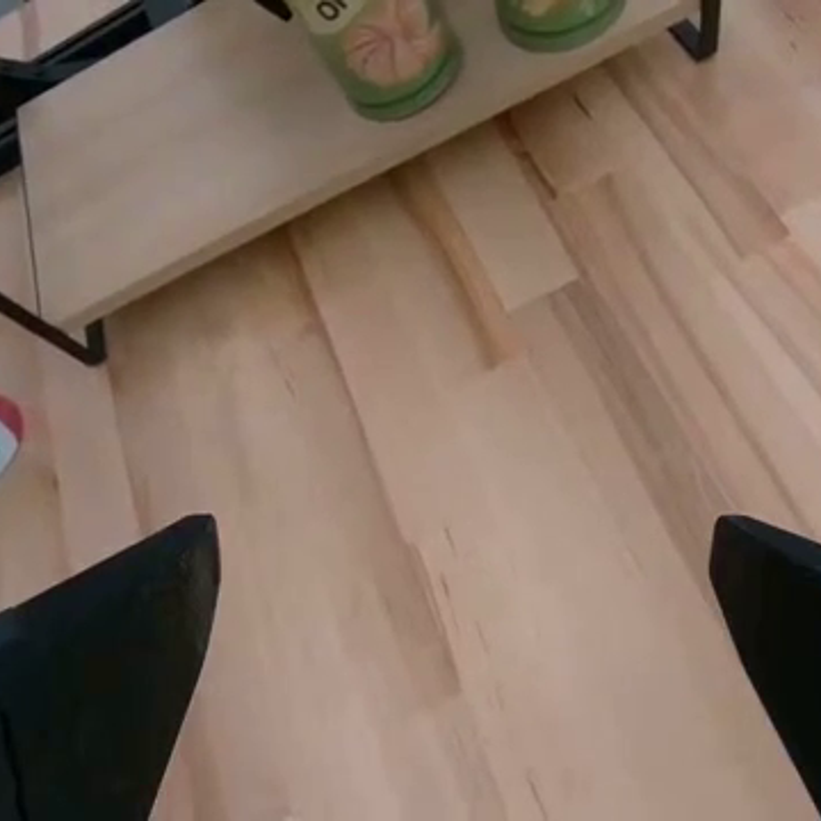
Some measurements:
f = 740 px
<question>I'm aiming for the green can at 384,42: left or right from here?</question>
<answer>left</answer>
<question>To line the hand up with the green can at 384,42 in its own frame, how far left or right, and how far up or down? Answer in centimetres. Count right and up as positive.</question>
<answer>(-2.3, 10.2)</answer>
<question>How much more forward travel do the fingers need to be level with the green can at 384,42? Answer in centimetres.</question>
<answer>32.1</answer>
